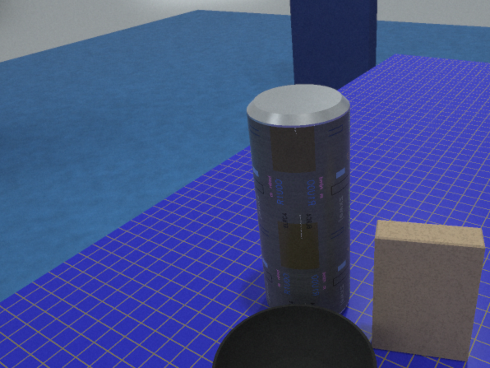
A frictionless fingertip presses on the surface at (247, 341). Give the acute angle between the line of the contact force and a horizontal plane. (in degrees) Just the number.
25
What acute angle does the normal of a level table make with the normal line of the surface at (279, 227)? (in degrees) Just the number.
90
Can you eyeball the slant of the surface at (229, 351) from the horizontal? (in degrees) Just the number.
74
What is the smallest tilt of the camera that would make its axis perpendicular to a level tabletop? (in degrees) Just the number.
61
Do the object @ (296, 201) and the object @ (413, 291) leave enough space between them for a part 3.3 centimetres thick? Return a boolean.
False
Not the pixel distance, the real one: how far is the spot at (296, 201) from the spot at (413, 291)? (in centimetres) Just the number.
7.5
